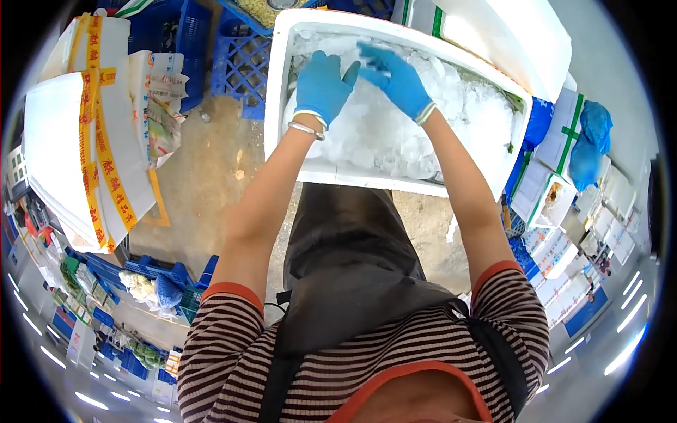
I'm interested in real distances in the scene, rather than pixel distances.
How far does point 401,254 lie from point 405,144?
0.27 meters

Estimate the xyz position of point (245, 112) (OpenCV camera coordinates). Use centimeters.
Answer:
(-45.2, -49.4, 96.5)

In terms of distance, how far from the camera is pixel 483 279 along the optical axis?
24.1 cm

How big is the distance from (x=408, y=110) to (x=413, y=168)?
22.0cm

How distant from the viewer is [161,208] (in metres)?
1.38

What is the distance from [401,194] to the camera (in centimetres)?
146.2

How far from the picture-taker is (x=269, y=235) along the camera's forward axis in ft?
1.05

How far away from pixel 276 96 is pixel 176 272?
83.44 inches

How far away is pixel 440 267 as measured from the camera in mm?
2051

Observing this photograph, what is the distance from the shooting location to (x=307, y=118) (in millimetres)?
308

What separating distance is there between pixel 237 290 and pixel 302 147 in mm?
216

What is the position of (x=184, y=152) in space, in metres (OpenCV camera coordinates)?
(-1.010, -0.386, 1.168)

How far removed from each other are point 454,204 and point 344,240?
11.23 inches

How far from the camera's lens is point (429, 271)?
2.12 meters

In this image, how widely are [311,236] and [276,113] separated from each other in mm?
322

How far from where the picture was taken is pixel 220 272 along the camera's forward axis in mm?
242

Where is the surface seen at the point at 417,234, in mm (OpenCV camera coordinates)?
(694, 211, 1705)

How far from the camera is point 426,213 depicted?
1.58 metres
